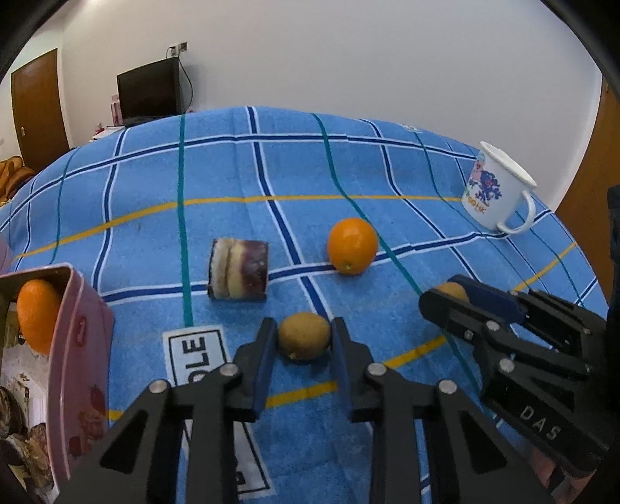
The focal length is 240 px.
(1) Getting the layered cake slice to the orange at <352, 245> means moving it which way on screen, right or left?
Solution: right
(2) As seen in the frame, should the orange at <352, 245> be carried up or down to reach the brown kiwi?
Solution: down
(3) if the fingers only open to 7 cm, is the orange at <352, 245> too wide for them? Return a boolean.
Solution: false
